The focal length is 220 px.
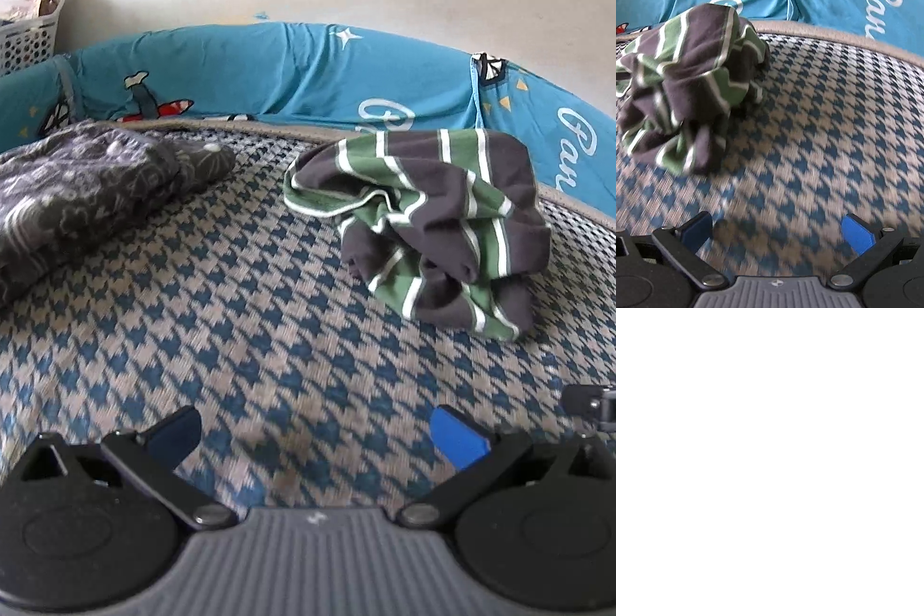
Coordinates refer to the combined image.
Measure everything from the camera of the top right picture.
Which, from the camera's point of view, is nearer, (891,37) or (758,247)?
(758,247)

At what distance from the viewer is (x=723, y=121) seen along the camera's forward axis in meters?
0.182

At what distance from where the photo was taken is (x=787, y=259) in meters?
0.125

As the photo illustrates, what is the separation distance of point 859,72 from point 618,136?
0.995 feet

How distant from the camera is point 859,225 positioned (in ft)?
0.342

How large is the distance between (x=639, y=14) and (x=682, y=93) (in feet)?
1.554

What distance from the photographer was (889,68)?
27.3cm

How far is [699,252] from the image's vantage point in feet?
0.415

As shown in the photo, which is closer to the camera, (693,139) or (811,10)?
(693,139)

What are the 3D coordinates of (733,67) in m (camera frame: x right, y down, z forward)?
(-0.031, -0.072, 0.171)

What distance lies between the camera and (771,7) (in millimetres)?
339

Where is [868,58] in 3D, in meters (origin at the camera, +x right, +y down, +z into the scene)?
(0.148, -0.148, 0.288)

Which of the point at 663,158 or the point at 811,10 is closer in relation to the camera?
the point at 663,158

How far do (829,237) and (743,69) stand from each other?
15.0 centimetres

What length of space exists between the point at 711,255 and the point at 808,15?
38.7 cm

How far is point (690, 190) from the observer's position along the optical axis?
15.9 cm

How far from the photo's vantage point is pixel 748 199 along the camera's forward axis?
0.154 m

